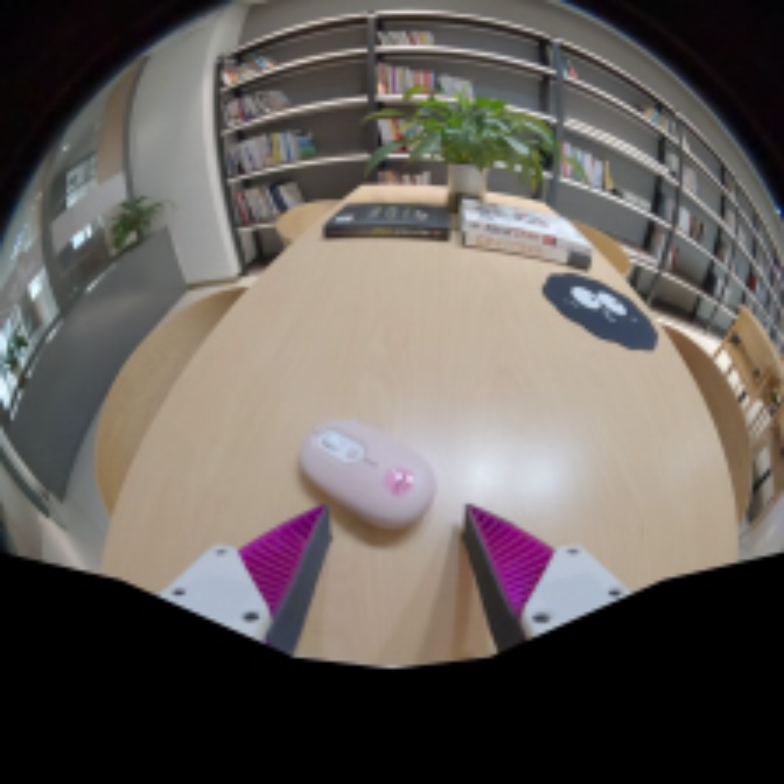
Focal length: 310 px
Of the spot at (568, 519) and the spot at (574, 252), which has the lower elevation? spot at (568, 519)
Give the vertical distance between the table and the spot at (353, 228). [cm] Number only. 2.1
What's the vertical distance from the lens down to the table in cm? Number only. 20.9
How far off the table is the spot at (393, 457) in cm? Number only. 3.2
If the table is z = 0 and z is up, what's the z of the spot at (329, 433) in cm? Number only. 2.5
